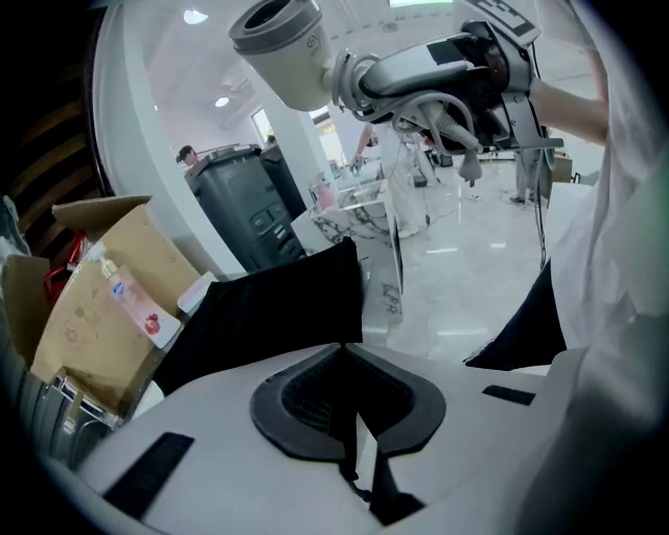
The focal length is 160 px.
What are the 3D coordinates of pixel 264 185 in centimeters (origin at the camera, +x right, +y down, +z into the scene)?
(-51.5, -56.0, 95.5)

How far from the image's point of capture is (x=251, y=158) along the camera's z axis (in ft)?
2.763

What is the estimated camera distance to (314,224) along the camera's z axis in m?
0.706

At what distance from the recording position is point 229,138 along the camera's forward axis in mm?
3834

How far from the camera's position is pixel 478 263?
111.1 cm

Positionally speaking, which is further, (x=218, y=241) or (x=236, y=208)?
(x=236, y=208)

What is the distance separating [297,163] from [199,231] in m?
0.834

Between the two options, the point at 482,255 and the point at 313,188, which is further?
the point at 482,255

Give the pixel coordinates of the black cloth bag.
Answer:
(261, 312)

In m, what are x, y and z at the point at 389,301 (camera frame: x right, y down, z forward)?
(0.306, 0.216, 0.943)

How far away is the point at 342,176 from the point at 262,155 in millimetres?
972

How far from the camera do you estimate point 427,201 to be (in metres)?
2.262

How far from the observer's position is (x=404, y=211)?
5.611 feet

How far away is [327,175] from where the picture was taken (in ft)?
3.651

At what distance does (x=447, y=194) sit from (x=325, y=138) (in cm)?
416.1

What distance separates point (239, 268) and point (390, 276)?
30.41 inches

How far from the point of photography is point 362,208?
1.968ft

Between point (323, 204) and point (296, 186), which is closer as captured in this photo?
point (323, 204)

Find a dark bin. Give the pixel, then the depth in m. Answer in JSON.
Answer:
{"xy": [246, 204], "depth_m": 0.831}

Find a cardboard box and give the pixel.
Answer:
(94, 281)
